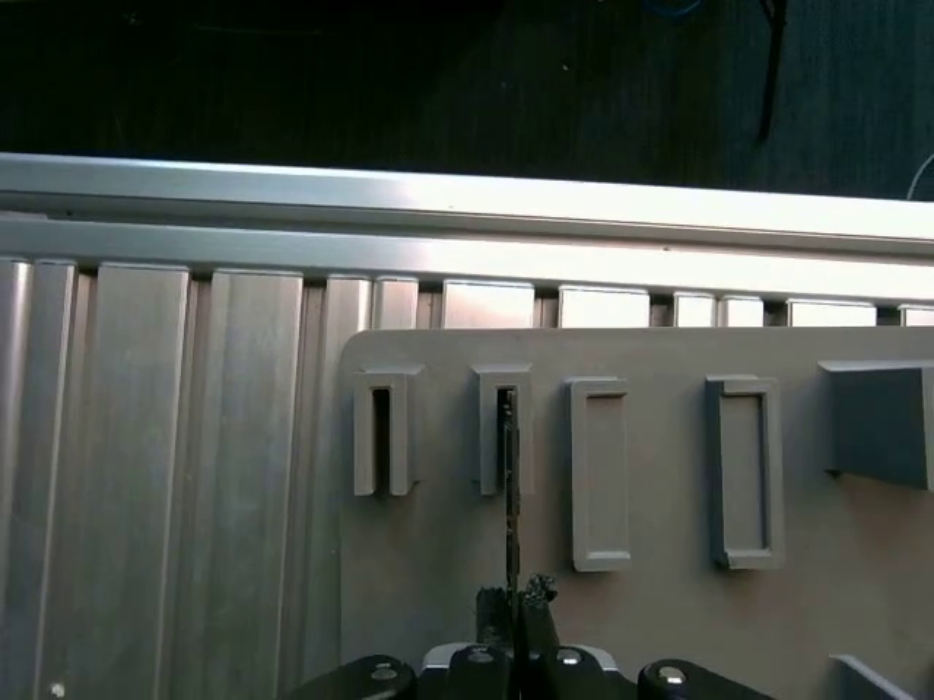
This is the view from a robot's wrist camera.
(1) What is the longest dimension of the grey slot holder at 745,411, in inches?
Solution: 2.3 in or so.
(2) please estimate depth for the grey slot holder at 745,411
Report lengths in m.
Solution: It's about 0.180 m away.
